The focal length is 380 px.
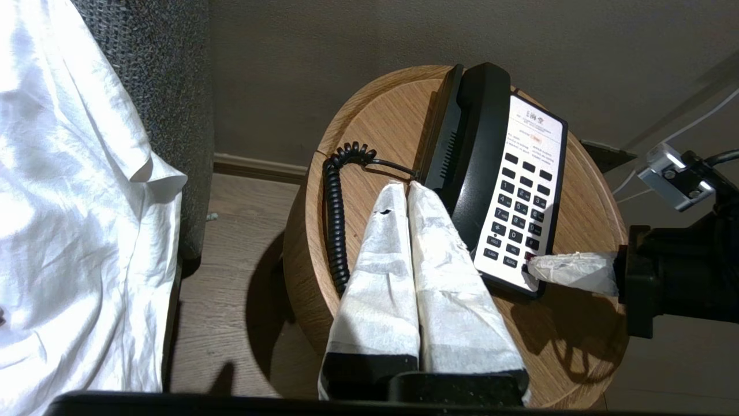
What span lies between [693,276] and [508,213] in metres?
0.147

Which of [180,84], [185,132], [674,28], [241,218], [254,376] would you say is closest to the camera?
[180,84]

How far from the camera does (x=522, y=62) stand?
59.0 centimetres

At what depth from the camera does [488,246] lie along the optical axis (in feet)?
1.166

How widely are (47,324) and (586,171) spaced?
57.7 cm

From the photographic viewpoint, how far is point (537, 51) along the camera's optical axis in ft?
1.863

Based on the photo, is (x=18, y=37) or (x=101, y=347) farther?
(x=101, y=347)

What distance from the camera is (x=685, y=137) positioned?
2.622ft

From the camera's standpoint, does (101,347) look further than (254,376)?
No

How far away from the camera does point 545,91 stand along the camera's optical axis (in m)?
0.653

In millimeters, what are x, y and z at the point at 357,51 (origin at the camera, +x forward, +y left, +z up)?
(564, 20, 243)

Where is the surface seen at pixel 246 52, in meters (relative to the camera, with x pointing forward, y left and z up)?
(0.562, 0.187, 0.241)

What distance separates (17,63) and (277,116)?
540 mm

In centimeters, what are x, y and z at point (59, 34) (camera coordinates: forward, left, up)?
(20.4, 17.2, 9.7)

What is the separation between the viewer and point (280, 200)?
0.992m

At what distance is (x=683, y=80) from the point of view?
63.3cm

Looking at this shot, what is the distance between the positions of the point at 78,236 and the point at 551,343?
429mm

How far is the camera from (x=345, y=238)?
1.135 ft

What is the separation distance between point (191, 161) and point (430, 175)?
0.301 m

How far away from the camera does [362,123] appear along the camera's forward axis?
39.9 centimetres

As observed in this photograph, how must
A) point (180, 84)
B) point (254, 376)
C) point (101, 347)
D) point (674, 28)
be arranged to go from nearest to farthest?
point (101, 347) → point (180, 84) → point (674, 28) → point (254, 376)

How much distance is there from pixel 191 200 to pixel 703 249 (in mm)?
543
